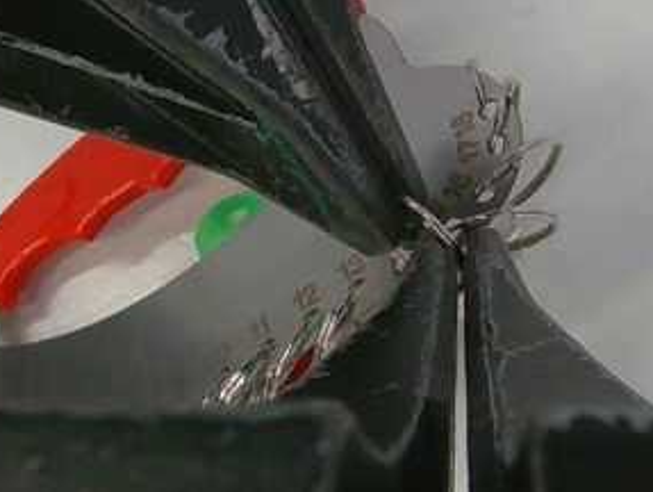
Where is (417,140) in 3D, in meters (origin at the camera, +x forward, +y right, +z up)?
(0.162, 0.017, 0.020)

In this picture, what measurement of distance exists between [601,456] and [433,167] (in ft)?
0.42

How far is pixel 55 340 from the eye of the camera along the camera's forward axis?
0.671ft

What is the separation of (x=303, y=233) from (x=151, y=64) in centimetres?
7.0

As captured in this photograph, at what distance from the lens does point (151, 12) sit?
0.10m

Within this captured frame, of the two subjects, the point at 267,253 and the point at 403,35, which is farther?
the point at 403,35

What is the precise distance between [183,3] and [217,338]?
0.10 metres

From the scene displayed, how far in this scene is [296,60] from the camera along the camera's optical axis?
116 millimetres

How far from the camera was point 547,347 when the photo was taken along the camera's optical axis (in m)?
0.09

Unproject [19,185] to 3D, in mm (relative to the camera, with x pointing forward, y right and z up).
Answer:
(238, -76, 16)

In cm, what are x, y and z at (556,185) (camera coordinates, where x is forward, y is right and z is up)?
(21.4, 5.7, 1.5)

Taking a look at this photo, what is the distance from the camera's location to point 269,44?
11.1 cm

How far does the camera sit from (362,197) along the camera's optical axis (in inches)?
5.35

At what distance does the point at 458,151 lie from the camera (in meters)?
0.16

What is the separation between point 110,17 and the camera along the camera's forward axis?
119 mm

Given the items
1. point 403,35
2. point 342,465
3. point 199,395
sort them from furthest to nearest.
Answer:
point 403,35 > point 199,395 > point 342,465

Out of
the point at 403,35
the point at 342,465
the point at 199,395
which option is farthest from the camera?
the point at 403,35

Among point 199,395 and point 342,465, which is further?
point 199,395

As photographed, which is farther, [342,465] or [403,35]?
[403,35]

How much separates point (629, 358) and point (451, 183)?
7.4cm

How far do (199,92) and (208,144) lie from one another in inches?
0.81

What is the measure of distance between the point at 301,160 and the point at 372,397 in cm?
5.3

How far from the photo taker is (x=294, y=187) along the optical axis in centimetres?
13.6
